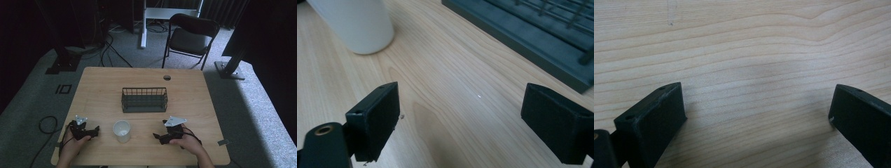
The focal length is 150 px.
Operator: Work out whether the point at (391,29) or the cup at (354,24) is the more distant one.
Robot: the point at (391,29)
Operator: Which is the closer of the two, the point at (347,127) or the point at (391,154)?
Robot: the point at (347,127)
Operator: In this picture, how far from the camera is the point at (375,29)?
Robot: 6.9 in
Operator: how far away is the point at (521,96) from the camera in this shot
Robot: 6.0 in
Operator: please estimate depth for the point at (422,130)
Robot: 5.5 in
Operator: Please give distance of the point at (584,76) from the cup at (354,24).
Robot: 9.2 in
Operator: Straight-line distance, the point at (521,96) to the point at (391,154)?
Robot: 5.2 in
